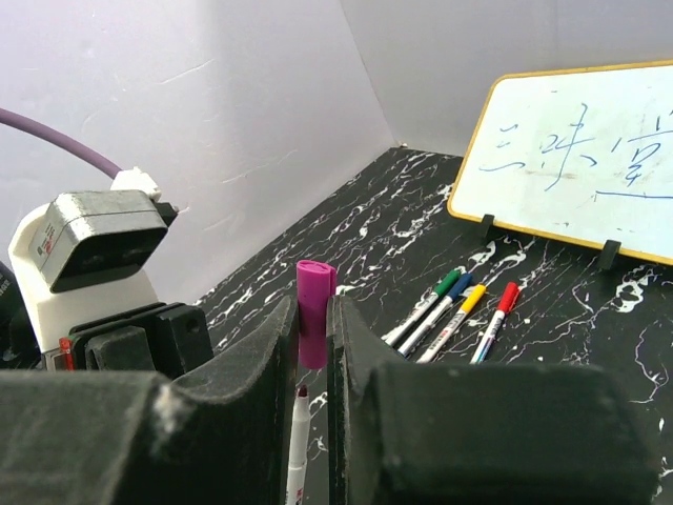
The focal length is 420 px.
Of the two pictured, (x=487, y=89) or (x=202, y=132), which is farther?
(x=202, y=132)

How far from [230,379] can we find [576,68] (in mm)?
587

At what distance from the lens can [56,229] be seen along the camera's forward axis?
0.159 meters

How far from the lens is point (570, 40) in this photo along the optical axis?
0.504 m

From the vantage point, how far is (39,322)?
0.553ft

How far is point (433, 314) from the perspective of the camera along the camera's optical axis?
483 mm

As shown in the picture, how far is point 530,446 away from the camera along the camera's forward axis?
0.030 m

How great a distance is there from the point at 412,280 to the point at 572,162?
0.237 meters

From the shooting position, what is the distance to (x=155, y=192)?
212 mm

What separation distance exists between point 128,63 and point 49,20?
10.3cm

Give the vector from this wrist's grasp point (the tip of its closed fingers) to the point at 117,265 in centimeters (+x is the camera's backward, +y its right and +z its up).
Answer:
(-3.9, -9.3, 1.3)

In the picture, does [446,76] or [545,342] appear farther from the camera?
[446,76]

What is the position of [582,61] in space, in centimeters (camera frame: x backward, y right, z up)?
(-51.0, 30.5, 24.3)

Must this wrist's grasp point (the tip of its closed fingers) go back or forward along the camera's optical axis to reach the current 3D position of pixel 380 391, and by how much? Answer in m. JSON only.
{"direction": "back", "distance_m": 0.114}

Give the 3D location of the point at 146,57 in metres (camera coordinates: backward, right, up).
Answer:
(-0.636, -0.296, 0.309)

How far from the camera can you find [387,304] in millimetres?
542

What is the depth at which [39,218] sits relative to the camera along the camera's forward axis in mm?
163

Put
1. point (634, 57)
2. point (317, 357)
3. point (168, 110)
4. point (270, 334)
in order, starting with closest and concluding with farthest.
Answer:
point (270, 334) → point (317, 357) → point (634, 57) → point (168, 110)

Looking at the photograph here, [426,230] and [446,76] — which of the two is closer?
[426,230]

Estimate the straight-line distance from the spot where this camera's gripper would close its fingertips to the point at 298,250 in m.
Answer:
0.595

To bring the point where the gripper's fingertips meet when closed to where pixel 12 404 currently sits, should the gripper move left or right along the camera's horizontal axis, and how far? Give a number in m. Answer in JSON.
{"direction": "left", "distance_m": 0.017}

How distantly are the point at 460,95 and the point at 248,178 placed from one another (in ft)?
1.322

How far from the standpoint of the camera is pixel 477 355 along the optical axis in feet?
1.374

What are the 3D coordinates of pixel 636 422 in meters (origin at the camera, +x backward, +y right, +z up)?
(-0.324, 0.237, -0.132)

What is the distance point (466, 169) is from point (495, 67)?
0.167m

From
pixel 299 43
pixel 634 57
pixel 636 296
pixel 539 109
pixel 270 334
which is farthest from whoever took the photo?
pixel 299 43

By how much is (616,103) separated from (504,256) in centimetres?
20.9
